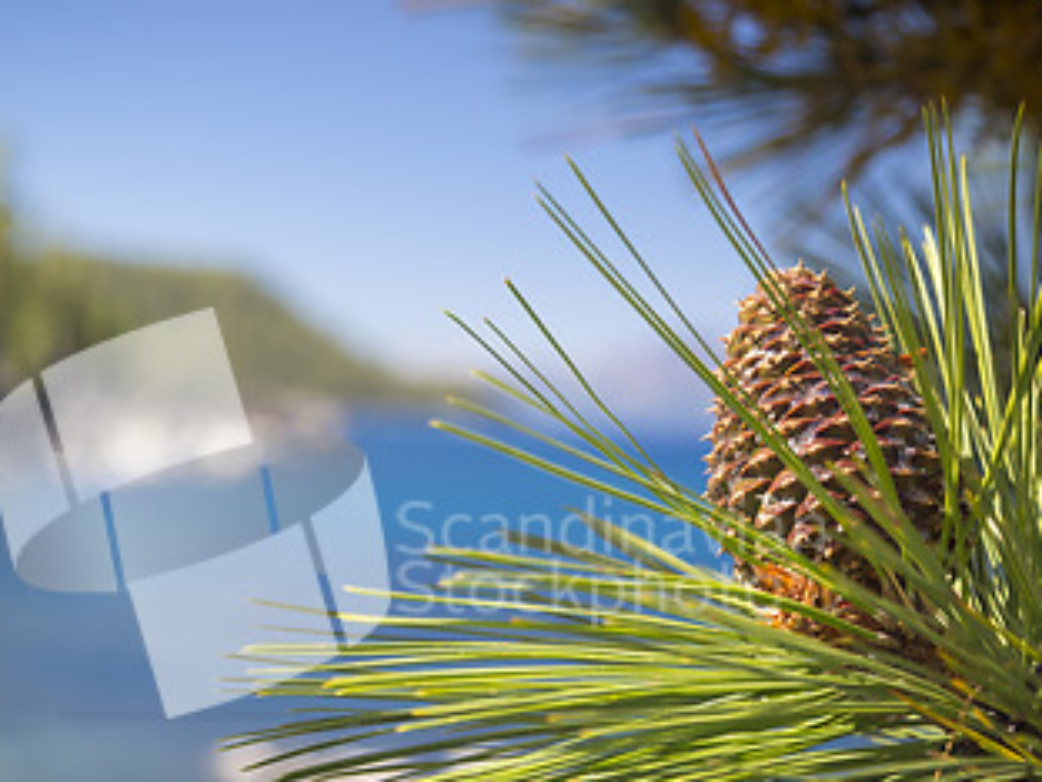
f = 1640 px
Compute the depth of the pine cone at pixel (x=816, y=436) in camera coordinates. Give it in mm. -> 636
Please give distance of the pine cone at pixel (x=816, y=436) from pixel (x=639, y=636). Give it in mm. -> 104
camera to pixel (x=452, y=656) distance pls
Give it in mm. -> 631
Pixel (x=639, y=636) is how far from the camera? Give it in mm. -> 628
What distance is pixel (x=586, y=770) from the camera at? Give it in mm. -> 624
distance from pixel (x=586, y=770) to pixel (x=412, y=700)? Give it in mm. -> 72
